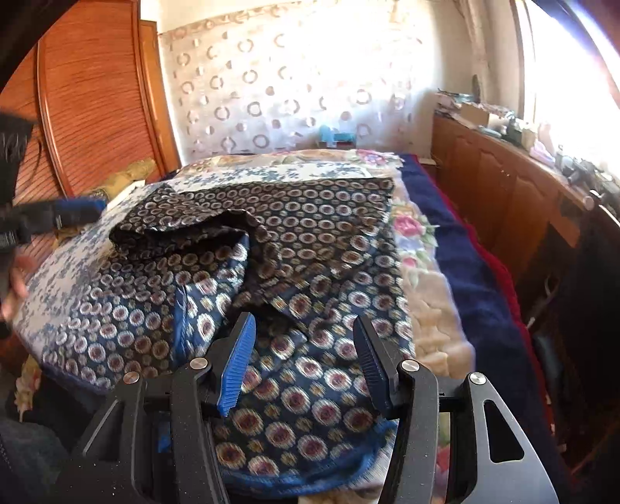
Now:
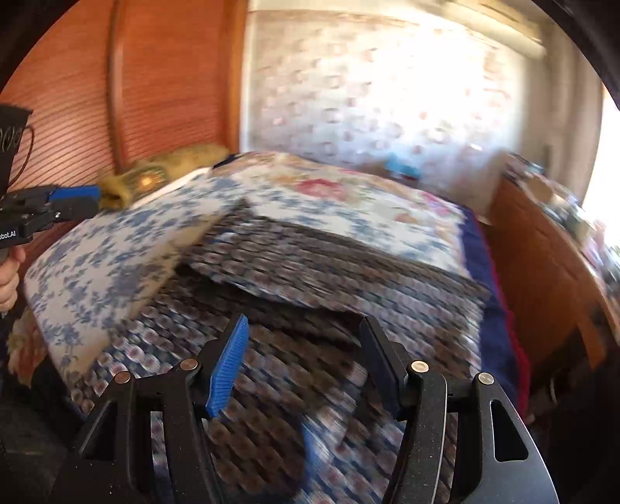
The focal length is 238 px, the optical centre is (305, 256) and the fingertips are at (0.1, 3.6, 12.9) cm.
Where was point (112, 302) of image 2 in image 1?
[76, 292]
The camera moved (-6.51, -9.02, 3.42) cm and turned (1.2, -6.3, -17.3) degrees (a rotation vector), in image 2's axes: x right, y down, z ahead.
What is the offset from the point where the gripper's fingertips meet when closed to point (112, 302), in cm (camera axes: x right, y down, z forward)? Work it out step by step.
Same point in image 1: (76, 292)
Lens distortion: too large to triangulate
Estimated depth ≈ 20.3 cm
Right of the camera ≈ -22.2 cm
Down from the camera ≈ 5.3 cm
From the fingertips = (right, down, depth) − fingertips = (-22.2, 5.3, 20.3) − (0.1, 3.6, 12.9) = (-22.3, 1.7, 7.4) cm
Between the fingers? no
